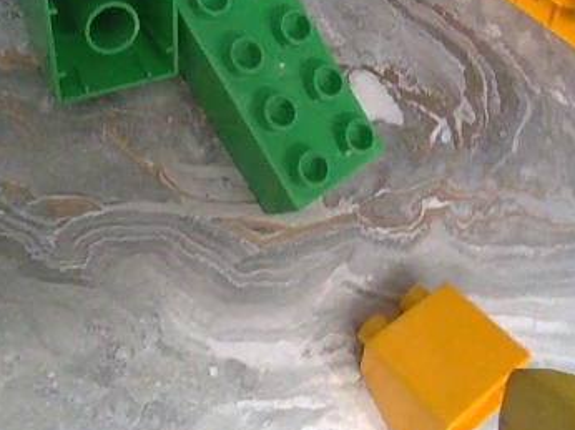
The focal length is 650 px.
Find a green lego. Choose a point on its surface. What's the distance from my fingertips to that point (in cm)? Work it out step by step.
Where the fingertips would meet: pixel (223, 408), depth ≈ 9.3 cm
Green lego: pixel (260, 70), depth ≈ 16.2 cm
Forward = object depth - fingertip depth = 16.2 - 9.3 = 6.9 cm
Right of the fingertips ≈ 1.0 cm
Down from the fingertips ≈ -5.8 cm
Distance = √(forward² + right² + down²) = √(6.9² + 1.0² + (-5.8)²) = 9.1 cm
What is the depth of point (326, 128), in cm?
16.7
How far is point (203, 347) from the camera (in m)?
0.17
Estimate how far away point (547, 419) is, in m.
0.08
